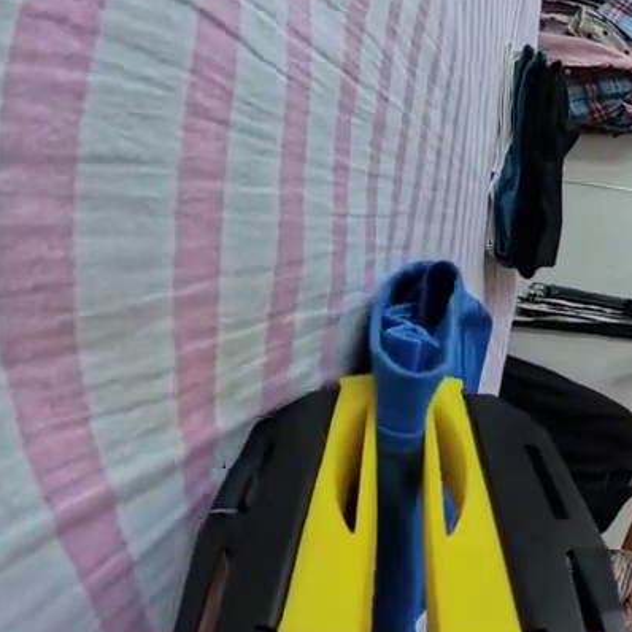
Of the spot at pixel (578, 299) and the spot at pixel (162, 559), the one nearer the lens is the spot at pixel (162, 559).
From the look of it, the spot at pixel (97, 545) is 87 mm from the camera.
The camera depth at the spot at pixel (596, 181) is 1417 mm.
